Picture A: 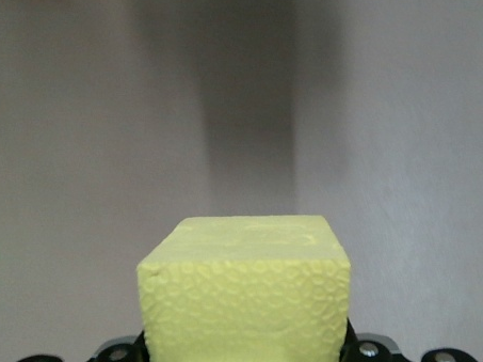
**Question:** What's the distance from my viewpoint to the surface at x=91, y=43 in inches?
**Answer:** 12.0

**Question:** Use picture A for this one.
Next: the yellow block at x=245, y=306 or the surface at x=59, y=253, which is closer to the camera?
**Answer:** yellow block at x=245, y=306

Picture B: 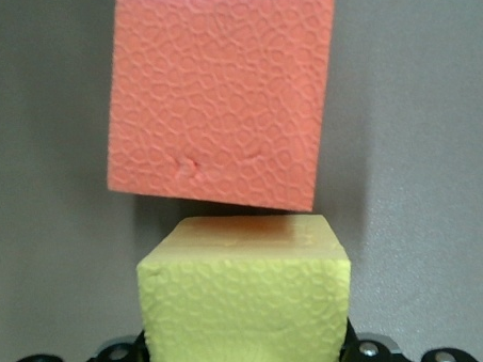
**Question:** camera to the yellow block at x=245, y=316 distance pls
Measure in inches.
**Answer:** 4.4

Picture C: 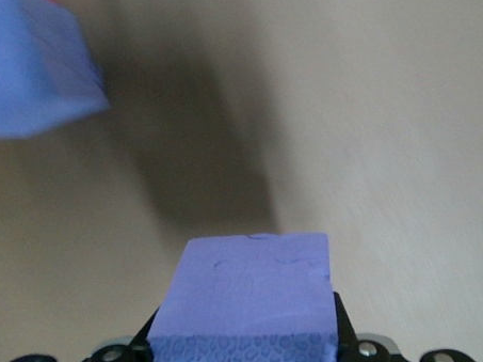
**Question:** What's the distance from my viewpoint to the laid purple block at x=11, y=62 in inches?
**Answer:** 8.0

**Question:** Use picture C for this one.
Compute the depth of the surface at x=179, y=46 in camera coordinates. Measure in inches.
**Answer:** 10.0

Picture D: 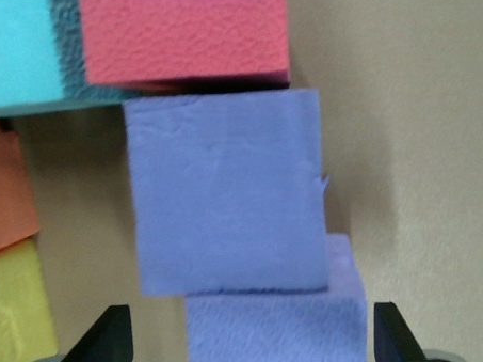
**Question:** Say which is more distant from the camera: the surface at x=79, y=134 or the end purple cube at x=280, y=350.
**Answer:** surface at x=79, y=134

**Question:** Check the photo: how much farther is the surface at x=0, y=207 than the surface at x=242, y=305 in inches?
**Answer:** 2.0

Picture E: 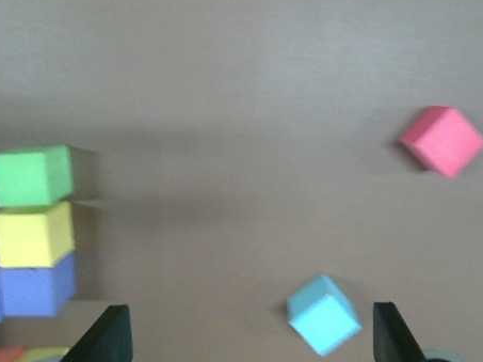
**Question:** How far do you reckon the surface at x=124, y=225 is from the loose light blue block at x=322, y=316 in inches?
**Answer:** 10.8

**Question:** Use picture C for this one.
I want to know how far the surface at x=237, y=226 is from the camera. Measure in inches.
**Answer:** 10.4

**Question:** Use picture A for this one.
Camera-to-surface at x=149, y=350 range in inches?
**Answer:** 4.9

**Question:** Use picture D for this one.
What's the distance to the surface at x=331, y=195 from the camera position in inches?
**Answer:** 7.0

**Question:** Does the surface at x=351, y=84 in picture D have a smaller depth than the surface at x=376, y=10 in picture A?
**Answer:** Yes.

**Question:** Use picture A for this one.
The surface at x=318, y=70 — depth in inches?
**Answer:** 10.8

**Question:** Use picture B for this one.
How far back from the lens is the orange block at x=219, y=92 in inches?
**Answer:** 4.3

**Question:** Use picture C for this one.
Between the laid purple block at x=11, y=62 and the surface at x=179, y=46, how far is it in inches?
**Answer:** 3.6

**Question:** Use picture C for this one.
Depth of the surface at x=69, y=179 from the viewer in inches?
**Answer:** 10.7

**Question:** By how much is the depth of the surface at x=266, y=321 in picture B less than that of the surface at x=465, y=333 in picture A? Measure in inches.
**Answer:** 6.9

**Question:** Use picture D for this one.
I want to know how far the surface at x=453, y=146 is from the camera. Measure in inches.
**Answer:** 6.6

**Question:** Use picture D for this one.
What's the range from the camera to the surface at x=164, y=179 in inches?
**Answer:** 4.8

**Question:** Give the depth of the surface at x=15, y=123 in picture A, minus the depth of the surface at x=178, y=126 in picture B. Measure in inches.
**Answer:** 8.6

